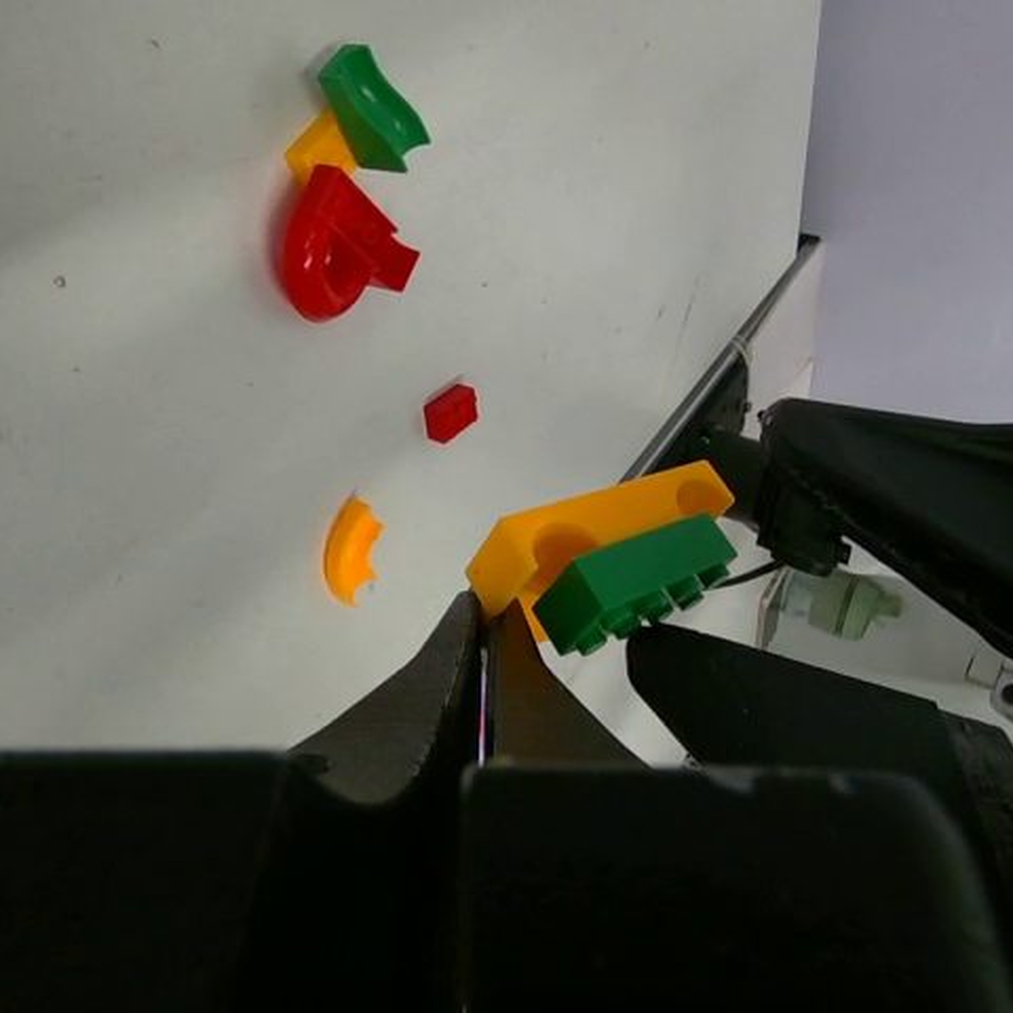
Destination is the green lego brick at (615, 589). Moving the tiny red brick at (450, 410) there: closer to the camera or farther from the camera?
Closer
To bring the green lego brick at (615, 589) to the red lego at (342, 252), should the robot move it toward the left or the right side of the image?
Left
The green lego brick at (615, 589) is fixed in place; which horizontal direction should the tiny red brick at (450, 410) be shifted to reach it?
Right
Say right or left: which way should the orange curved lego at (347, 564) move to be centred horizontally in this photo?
Right
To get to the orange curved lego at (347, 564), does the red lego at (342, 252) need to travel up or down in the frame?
Down
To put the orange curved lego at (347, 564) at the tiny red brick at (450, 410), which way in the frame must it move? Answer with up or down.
Up
